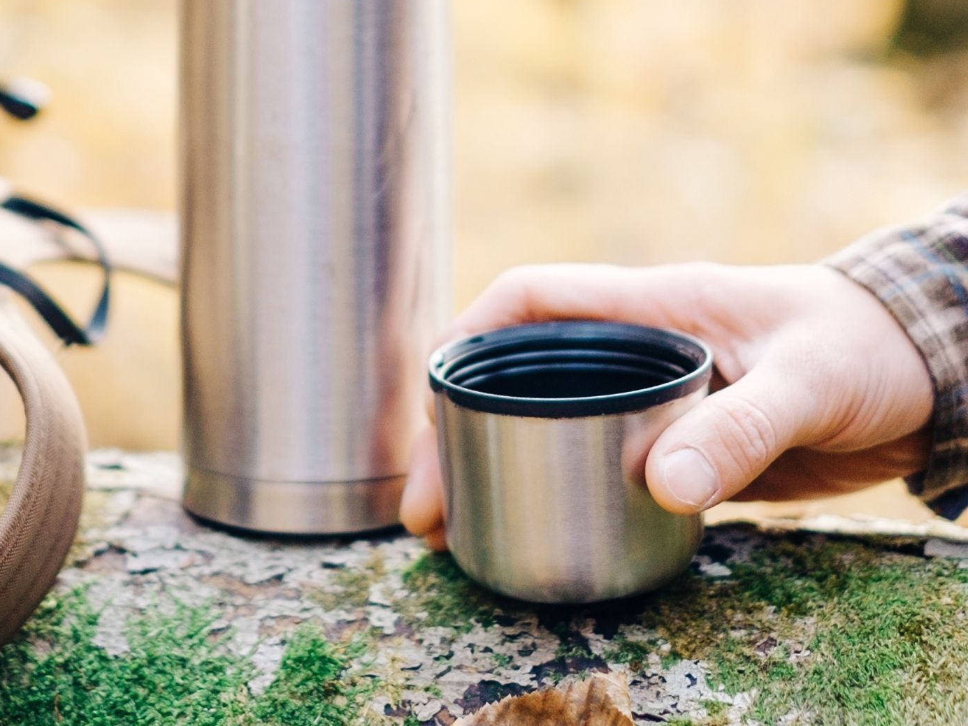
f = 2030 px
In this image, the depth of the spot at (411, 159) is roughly 59.5cm.
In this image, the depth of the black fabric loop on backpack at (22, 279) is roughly 63.7cm.
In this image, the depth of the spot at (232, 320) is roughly 59.9cm.
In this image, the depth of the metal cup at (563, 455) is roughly 51.7cm.
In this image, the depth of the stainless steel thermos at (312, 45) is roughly 58.5cm.
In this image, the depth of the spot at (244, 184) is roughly 59.5cm.
